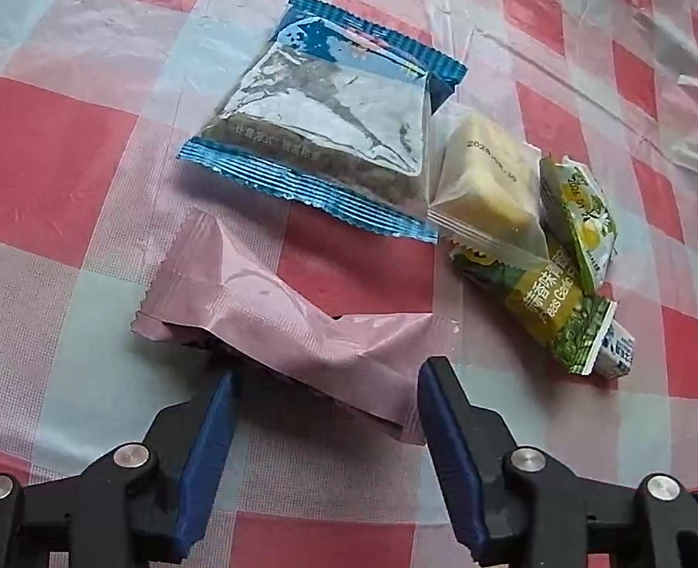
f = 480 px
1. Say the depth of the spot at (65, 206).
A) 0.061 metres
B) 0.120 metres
B
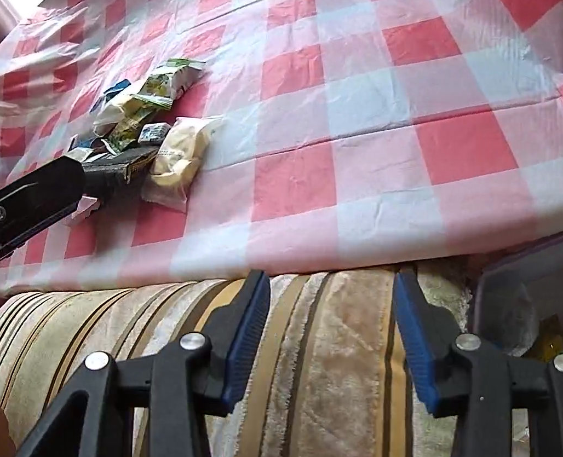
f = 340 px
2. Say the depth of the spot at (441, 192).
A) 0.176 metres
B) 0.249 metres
A
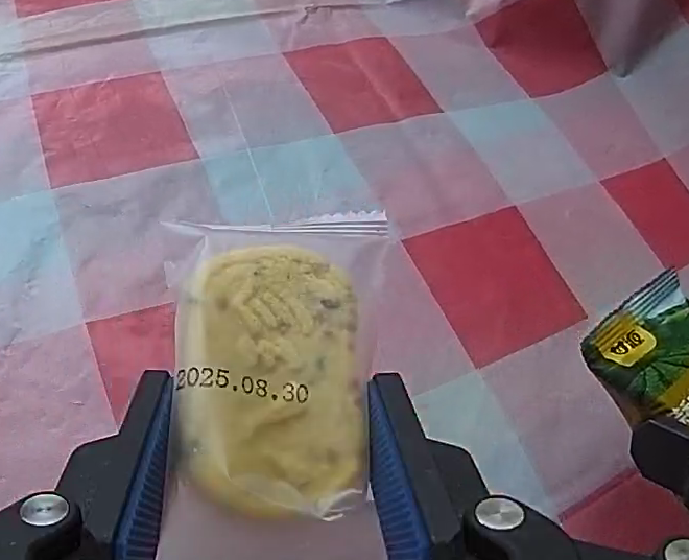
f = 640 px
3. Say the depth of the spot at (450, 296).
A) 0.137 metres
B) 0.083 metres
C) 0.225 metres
C
